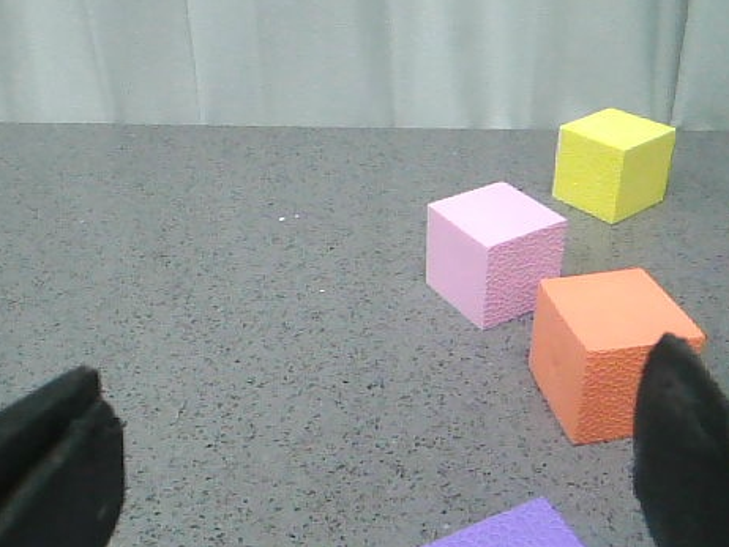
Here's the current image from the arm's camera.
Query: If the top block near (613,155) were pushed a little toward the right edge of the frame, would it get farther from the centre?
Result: Yes.
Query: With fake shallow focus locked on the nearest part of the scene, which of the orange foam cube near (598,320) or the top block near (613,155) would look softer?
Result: The top block.
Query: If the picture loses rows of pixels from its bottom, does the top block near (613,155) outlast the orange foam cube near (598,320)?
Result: Yes.
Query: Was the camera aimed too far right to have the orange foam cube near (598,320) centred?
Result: No.
